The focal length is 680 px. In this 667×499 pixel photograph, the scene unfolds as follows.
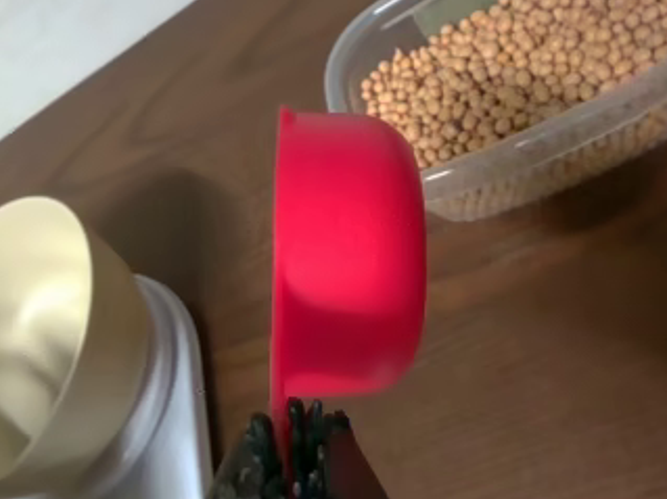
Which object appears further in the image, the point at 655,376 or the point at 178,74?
the point at 178,74

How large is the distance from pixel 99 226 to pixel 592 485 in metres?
0.372

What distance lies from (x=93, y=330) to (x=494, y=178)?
188mm

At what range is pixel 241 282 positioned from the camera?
0.405 metres

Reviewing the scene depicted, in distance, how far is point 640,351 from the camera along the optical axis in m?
0.284

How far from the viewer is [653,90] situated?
25.1cm

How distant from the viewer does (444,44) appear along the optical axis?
33.6 cm

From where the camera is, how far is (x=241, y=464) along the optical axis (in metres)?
0.087

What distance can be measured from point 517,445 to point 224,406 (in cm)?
16.0

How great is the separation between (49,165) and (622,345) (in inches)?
18.60

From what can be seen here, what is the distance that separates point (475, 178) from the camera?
27.6cm

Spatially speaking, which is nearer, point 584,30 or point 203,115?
point 584,30

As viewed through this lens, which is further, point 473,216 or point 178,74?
point 178,74

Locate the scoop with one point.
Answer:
[348, 259]

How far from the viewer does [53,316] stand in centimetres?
41.1

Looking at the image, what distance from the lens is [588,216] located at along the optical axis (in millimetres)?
317

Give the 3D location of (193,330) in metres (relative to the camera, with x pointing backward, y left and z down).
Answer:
(-0.392, 0.082, 0.047)

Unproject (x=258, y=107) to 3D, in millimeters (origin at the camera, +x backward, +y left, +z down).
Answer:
(-461, 52, -97)
